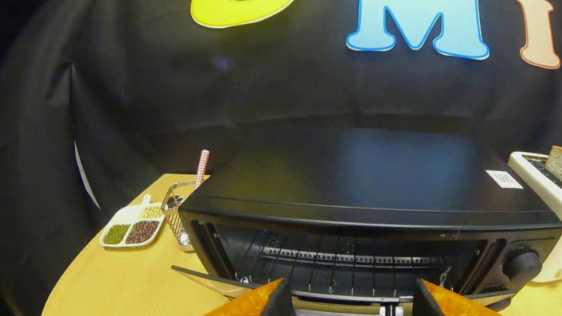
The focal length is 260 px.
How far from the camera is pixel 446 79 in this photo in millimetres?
475

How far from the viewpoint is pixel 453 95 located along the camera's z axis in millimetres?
483

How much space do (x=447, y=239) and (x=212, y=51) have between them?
2.064 ft

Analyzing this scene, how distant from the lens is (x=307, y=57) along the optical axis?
53.0 centimetres

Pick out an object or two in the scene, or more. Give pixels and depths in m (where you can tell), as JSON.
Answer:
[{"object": "wooden table", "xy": [104, 296]}, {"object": "small wire holder", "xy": [177, 203]}, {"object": "wire rack", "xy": [344, 264]}, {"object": "black toaster oven", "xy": [367, 184], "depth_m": 0.204}]

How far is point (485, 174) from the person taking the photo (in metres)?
0.190

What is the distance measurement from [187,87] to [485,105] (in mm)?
749

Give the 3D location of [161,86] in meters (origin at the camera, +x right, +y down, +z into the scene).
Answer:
(-0.340, -0.222, 0.617)

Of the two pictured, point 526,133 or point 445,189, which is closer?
point 445,189

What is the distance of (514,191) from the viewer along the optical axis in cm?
15.2

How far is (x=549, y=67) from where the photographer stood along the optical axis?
14.01 inches

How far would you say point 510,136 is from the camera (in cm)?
47.1

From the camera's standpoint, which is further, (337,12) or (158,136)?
(158,136)

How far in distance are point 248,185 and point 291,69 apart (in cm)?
40.8

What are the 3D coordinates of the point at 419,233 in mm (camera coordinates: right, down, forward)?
(86, 55, 139)

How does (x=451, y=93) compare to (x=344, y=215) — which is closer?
(x=344, y=215)

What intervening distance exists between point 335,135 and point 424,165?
0.143 meters

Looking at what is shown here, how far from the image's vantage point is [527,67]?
388 millimetres
